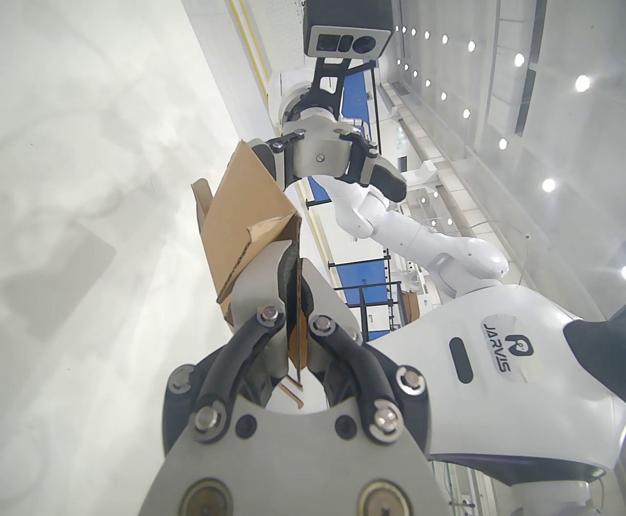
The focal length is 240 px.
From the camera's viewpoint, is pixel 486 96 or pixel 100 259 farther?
pixel 486 96

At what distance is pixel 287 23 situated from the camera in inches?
82.53

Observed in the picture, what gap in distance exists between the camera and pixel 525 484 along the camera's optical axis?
0.874 feet

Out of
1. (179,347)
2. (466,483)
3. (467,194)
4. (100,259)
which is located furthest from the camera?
(467,194)

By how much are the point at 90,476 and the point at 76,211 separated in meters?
0.262

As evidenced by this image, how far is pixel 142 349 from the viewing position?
0.281 metres

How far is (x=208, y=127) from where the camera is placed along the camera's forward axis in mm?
473

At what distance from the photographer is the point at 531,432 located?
0.257 meters

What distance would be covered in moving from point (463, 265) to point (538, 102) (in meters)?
4.778

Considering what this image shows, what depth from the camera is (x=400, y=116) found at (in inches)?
235.59

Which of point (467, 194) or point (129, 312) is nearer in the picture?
point (129, 312)

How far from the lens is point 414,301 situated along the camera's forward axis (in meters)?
1.879

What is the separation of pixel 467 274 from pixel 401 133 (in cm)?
680.4

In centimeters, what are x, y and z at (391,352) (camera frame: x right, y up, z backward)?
(17.6, -17.3, -44.3)

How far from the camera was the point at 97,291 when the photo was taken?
9.39 inches

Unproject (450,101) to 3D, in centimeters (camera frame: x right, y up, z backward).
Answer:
(342.1, 364.1, -504.2)

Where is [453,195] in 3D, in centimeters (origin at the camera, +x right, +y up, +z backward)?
(350.4, 151.3, -520.4)

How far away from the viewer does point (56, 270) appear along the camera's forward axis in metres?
0.204

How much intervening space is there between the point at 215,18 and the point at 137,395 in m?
2.566

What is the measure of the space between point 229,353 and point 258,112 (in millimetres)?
2809

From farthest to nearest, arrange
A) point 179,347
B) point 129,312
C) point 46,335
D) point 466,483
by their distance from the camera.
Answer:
point 466,483 > point 179,347 > point 129,312 > point 46,335

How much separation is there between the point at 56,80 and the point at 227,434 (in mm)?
360

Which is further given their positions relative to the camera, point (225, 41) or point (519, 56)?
point (519, 56)
